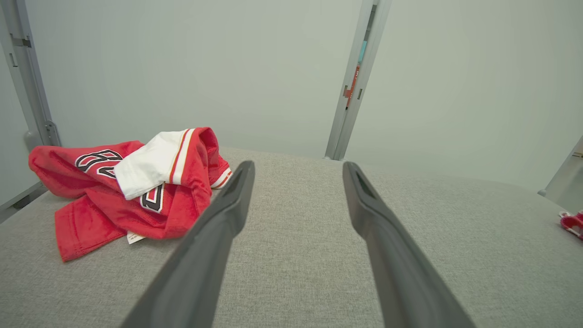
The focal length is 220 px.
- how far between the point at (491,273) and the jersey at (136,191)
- 0.432 m
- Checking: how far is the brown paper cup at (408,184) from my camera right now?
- I don't see the brown paper cup anywhere in the frame.
